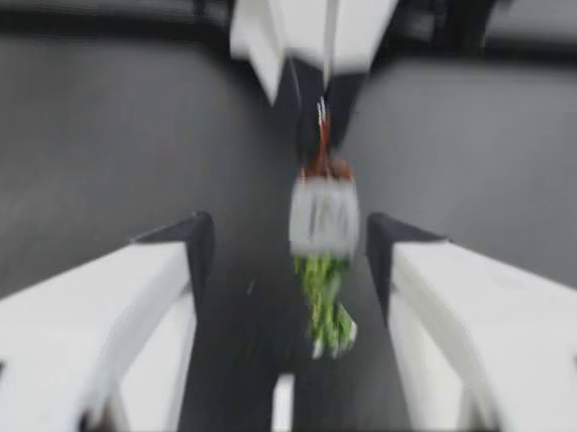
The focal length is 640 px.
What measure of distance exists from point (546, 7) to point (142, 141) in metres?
0.453

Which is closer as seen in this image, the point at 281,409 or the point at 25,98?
the point at 281,409

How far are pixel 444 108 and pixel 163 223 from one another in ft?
0.888

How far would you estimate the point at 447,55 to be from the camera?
2.031ft

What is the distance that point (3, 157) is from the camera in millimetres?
490

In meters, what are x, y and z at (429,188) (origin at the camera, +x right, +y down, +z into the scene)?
(0.110, -0.021, 0.502)

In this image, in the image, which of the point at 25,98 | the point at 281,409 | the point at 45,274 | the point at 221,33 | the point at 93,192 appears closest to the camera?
the point at 281,409

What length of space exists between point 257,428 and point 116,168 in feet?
0.765

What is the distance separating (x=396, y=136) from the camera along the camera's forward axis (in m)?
0.539

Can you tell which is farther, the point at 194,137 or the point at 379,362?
the point at 194,137

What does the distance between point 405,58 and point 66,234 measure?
35.1cm

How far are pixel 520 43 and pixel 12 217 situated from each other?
48.4 cm

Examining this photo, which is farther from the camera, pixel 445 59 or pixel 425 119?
pixel 445 59

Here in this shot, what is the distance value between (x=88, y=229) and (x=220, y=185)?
0.101m

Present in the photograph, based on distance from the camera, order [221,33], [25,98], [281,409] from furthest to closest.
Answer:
[221,33]
[25,98]
[281,409]

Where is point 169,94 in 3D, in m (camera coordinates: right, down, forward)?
(-0.102, -0.105, 0.554)

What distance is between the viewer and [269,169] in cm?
50.2

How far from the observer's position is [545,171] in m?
0.525

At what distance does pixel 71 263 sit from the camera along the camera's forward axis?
43.0 centimetres

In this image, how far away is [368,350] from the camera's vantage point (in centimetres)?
40.1

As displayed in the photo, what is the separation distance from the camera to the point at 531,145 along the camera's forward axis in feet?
1.785

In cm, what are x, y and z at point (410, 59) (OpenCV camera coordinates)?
(11.5, -14.8, 61.1)

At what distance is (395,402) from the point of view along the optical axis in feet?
1.244
